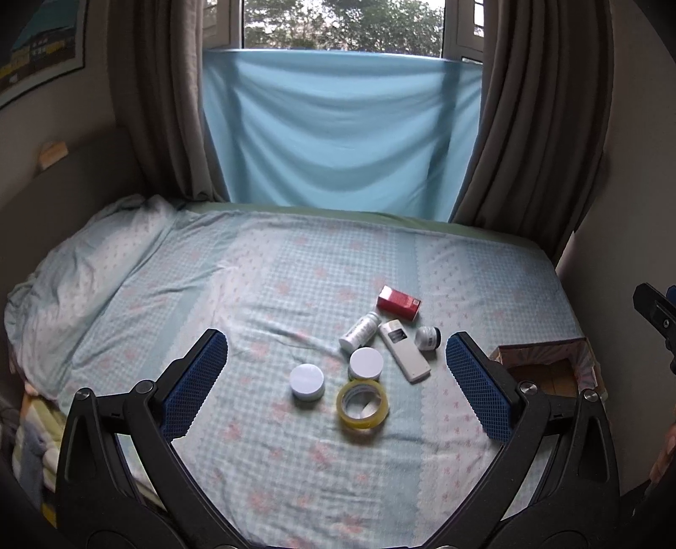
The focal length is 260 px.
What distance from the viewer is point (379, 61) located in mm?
791

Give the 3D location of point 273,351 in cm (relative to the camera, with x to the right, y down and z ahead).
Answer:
(-14.6, 21.0, 55.3)

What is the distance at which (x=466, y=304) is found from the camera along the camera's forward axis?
2.144 feet

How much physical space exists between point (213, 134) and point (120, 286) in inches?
31.53

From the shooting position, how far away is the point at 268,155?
1.11 meters

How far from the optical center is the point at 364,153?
105.2cm

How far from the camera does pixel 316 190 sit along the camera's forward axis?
1197 millimetres

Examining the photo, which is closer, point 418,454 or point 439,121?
point 418,454

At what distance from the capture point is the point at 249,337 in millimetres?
576

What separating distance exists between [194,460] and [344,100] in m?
1.22

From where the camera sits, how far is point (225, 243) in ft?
2.74

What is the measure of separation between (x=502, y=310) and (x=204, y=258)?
36.57 inches

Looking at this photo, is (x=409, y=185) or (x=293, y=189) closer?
(x=409, y=185)

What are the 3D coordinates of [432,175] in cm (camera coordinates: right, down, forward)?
(41.9, -37.2, 106.7)

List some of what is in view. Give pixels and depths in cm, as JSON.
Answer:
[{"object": "bed", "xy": [270, 270], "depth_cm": 74.6}]

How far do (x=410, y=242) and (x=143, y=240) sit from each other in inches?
37.17

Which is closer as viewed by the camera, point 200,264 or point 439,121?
point 200,264

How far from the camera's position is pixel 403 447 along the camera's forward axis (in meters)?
0.39
